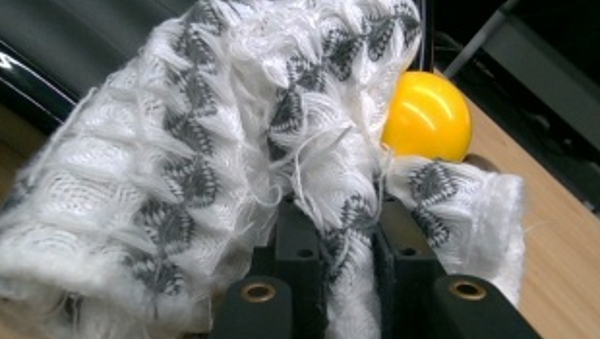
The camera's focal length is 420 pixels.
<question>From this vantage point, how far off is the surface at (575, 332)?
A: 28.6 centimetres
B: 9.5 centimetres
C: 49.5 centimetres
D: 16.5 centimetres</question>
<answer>A</answer>
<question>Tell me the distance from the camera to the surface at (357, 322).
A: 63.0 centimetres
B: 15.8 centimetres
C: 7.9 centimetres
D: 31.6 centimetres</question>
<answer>C</answer>
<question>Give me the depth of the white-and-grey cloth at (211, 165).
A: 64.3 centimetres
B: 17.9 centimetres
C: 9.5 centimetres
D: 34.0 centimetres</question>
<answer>C</answer>
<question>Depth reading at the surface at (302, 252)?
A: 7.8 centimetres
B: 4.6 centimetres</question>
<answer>A</answer>
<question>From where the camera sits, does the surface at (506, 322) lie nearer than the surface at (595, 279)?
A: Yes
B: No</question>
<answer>A</answer>
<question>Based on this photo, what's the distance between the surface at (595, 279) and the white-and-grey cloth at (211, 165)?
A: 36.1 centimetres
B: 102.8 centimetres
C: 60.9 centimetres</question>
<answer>A</answer>
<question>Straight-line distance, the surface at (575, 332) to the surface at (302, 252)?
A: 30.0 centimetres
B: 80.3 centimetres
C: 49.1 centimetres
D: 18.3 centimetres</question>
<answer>A</answer>
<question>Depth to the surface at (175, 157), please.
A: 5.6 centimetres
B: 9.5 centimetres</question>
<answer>B</answer>
